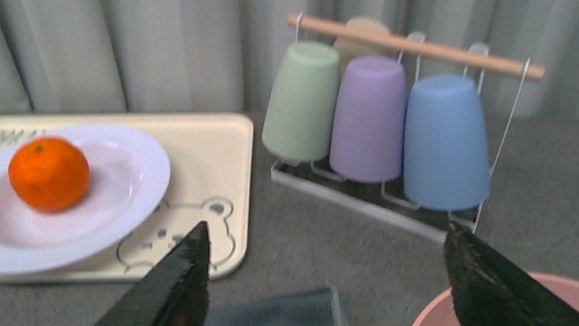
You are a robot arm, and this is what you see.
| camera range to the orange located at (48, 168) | 43.9 cm |
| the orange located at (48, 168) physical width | 8.1 cm |
